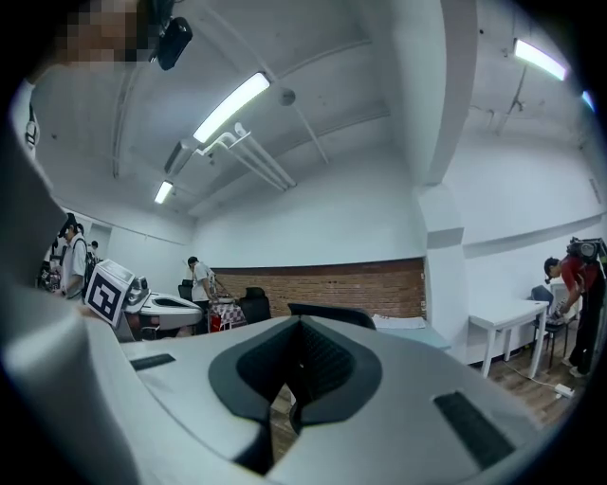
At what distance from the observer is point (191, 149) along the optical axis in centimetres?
135.2

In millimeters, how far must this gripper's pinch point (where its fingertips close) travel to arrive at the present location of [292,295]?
1902

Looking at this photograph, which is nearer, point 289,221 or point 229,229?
point 289,221

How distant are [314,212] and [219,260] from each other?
7.433ft

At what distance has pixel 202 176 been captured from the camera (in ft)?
7.550

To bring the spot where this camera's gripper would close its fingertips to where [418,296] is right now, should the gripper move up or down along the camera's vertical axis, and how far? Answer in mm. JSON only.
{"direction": "down", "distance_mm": 511}

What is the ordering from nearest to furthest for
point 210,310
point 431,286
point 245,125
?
point 431,286, point 245,125, point 210,310

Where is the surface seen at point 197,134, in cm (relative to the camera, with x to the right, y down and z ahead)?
(-121.4, -120.4, 117.4)

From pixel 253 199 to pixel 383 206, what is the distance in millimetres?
2230

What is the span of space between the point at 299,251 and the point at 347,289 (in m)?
0.770

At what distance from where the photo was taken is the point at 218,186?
8.637ft

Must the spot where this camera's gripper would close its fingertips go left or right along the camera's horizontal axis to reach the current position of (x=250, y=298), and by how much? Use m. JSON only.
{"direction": "left", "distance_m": 0.691}

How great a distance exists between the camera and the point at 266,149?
1963 mm

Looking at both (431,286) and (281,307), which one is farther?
(281,307)

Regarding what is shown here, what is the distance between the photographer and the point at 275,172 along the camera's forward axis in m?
1.977

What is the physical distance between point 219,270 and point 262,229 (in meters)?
1.560

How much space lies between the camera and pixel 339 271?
1.643 meters

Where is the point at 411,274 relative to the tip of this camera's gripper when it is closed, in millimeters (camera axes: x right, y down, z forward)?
(1108, 296, 1146)

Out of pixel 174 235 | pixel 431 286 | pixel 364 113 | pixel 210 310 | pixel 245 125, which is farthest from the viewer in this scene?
pixel 174 235

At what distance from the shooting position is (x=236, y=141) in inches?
51.00

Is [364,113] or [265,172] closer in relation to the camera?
[364,113]

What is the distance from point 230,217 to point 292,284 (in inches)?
80.55

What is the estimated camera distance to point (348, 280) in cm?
156.6

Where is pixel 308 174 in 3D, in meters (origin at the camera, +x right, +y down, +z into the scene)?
(0.066, -1.020, 2.093)

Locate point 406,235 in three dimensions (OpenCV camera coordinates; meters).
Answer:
(1.052, -0.052, 1.291)

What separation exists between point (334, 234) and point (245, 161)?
4.645ft

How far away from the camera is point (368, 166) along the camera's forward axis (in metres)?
1.653
